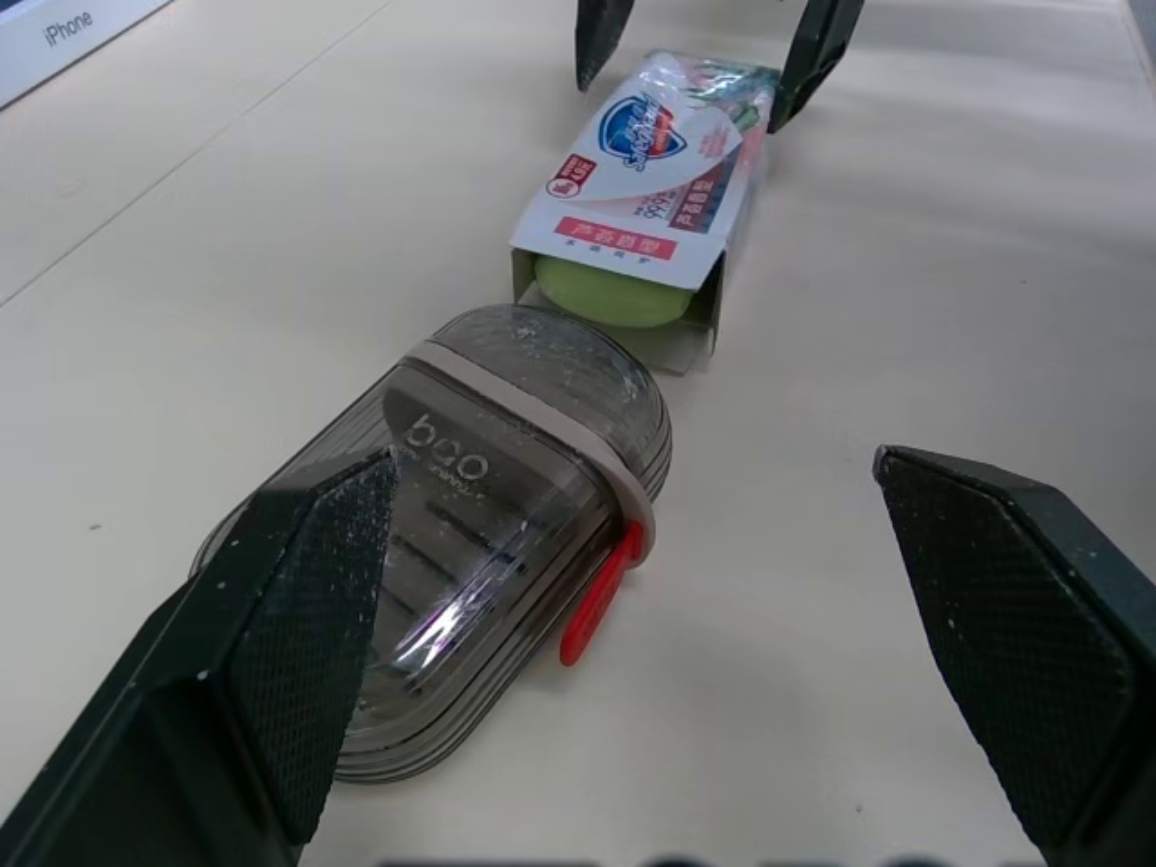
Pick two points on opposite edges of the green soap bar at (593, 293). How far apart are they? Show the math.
Real span: about 4.4 cm
Edges: (538, 280), (680, 315)
Span in the image = sqrt((680 - 538)^2 + (315 - 280)^2) = 146 px
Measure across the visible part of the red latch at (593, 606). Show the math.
Real span: about 3.2 cm
Edges: (562, 659), (642, 526)
Span in the image = sqrt((642 - 562)^2 + (659 - 526)^2) = 155 px
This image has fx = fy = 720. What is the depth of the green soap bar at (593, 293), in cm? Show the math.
Depth = focal length * real span / span in the image = 720 * 4.4 / 146 = 21.7 cm
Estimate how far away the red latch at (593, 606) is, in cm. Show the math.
Depth = focal length * real span / span in the image = 720 * 3.2 / 155 = 14.9 cm
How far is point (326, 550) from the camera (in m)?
0.075
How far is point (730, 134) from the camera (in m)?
0.233
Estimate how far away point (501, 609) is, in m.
0.135
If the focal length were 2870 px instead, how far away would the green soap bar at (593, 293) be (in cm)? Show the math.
Depth = focal length * real span / span in the image = 2870 * 4.4 / 146 = 86.5 cm
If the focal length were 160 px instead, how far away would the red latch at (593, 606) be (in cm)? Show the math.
Depth = focal length * real span / span in the image = 160 * 3.2 / 155 = 3.3 cm
